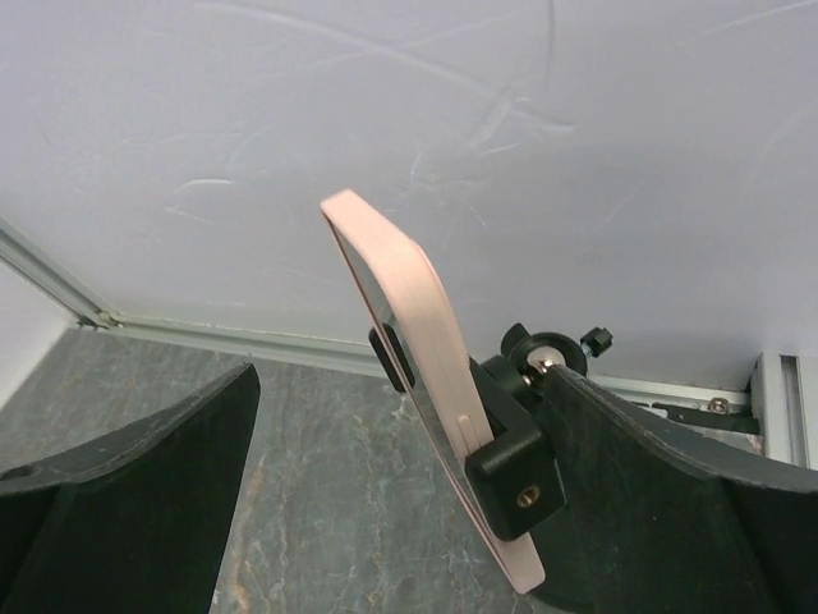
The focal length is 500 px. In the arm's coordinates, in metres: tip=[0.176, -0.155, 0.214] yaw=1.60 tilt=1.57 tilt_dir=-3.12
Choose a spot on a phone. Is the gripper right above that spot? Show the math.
Phone: pixel (399, 284)
Where the gripper would land: (516, 553)
Error right in the picture ~ 0.017 m (as if seen from straight overhead; perspective puts the point's pixel left of the landing spot)
Error up in the picture ~ -0.009 m (as if seen from straight overhead; perspective puts the point's pixel above the landing spot)
Picture right, in the arm's axes = (cos(yaw), sin(yaw)) = (cos(1.60), sin(1.60)) = (-0.029, 1.000)
Picture up, in the arm's axes = (-sin(yaw), cos(yaw)) = (-1.000, -0.029)
Move = error right * picture right + error up * picture up = 0.017 * (-0.029, 1.000) + (-0.009) * (-1.000, -0.029) = (0.009, 0.017) m
Goal = tip + move = (0.176, -0.155) + (0.009, 0.017) = (0.185, -0.138) m
Length of the move = sqrt(0.009**2 + 0.017**2) = 0.019 m
Lined up (within 0.02 m)? 0.019 < 0.02, so yes
